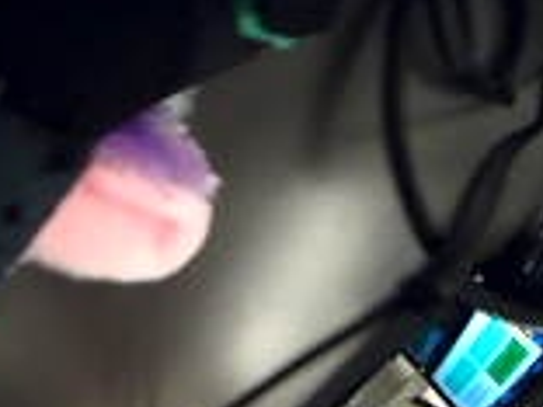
Q1. which of the point at [269, 213] and the point at [301, 314] does the camera see from farther away
A1. point at [301, 314]

Q2. How far does the point at [269, 213] sit from the point at [301, 314], in inches?
A2. 2.0

Q3. Is the point at [280, 95] more distant from the camera than 2 inches? (Y/N)
A3. Y

Q4. Checking: how far is the point at [238, 206] from my camera right now, in inches?
A4. 3.1

Q5. camera distance: the point at [402, 241] less than the point at [398, 46]? (Y/N)
A5. N

